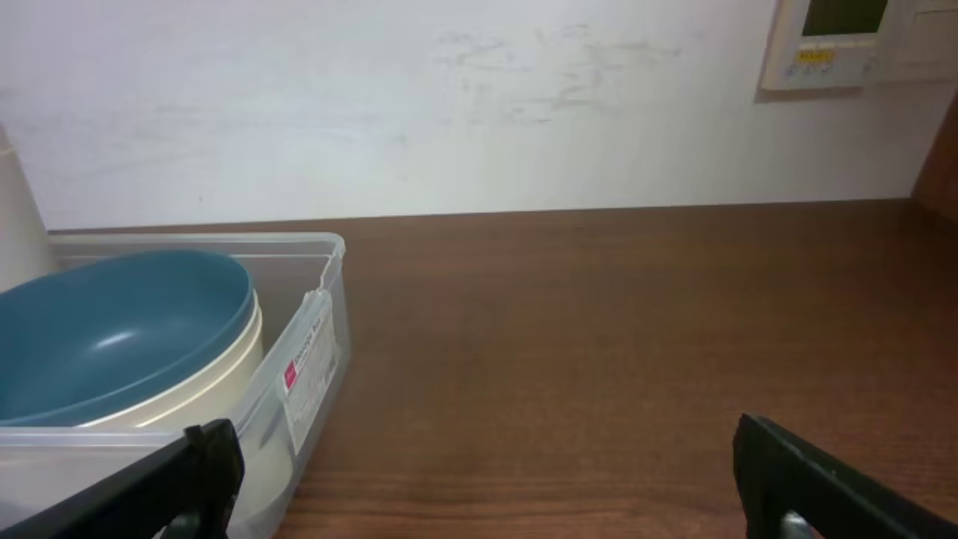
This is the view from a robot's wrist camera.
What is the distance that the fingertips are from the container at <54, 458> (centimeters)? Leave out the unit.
20.3

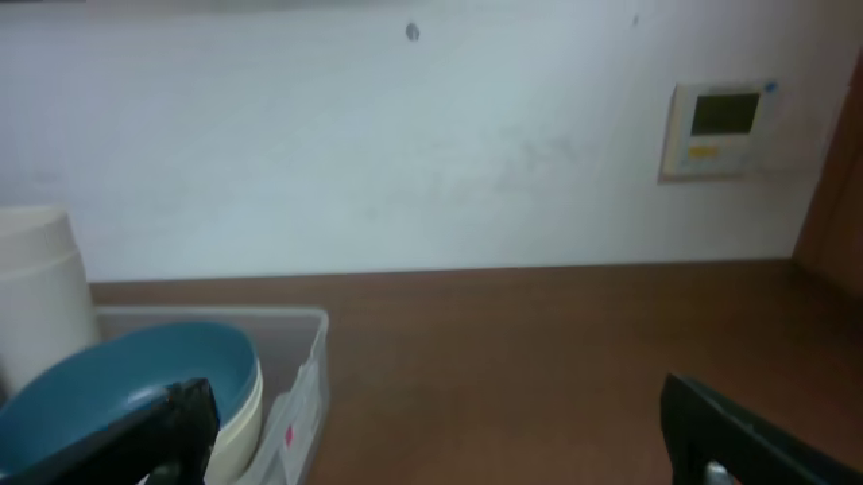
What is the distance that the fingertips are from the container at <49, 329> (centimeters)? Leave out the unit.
38.6

